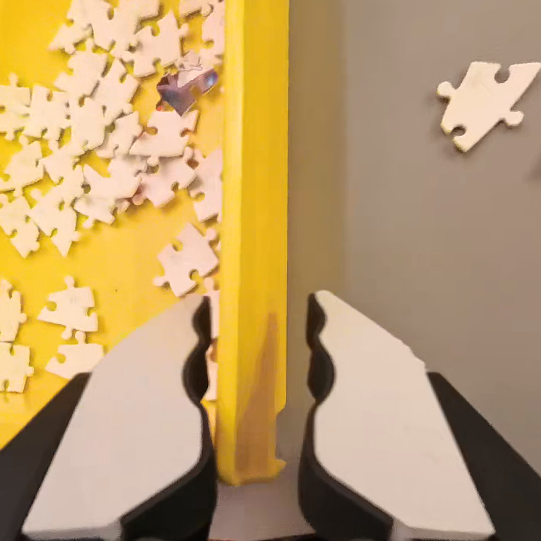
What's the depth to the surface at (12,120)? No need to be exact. 26 centimetres.
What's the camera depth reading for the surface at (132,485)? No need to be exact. 6 centimetres.
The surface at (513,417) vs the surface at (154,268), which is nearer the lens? The surface at (513,417).
